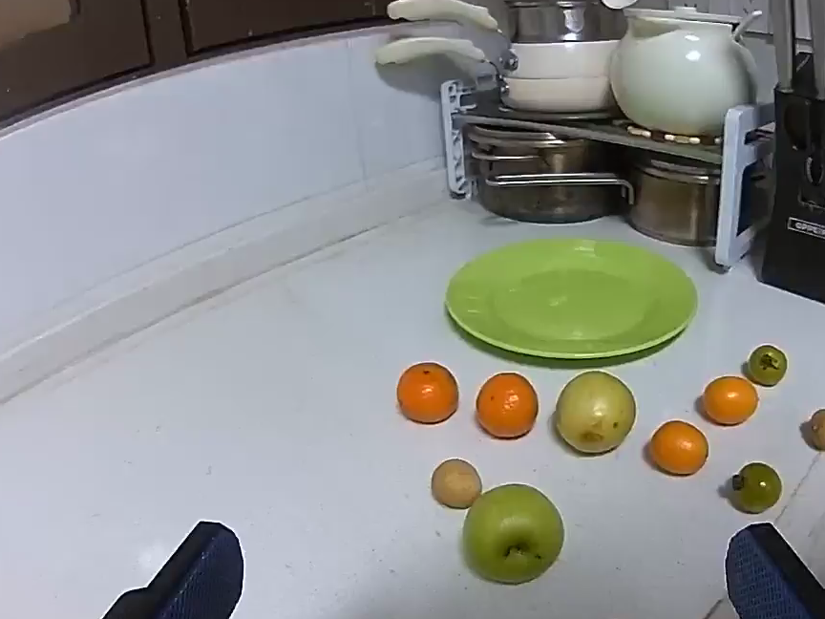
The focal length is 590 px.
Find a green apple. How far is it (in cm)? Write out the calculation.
Pixel: (514, 534)
Opposite edges: (463, 527), (563, 541)
Apparent span = √((563 - 463)² + (541 - 527)²) = 101 px
Real span ≈ 5.0 cm
Distance from the camera = focal length × real span / apparent span = 590 × 5.0 / 101 = 29.2 cm
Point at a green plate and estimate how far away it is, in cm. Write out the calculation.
Pixel: (573, 297)
Opposite edges: (444, 300), (697, 300)
Apparent span = 697 - 444 = 253 px
Real span ≈ 22.1 cm
Distance from the camera = focal length × real span / apparent span = 590 × 22.1 / 253 = 51.5 cm
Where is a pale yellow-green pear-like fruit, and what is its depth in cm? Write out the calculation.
Pixel: (595, 412)
Opposite edges: (569, 447), (619, 379)
Apparent span = √((619 - 569)² + (447 - 379)²) = 84 px
Real span ≈ 5.1 cm
Distance from the camera = focal length × real span / apparent span = 590 × 5.1 / 84 = 35.8 cm
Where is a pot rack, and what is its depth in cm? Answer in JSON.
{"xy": [667, 143], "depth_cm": 53.3}
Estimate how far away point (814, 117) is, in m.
0.42
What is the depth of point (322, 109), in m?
0.63
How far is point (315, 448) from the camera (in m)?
0.39
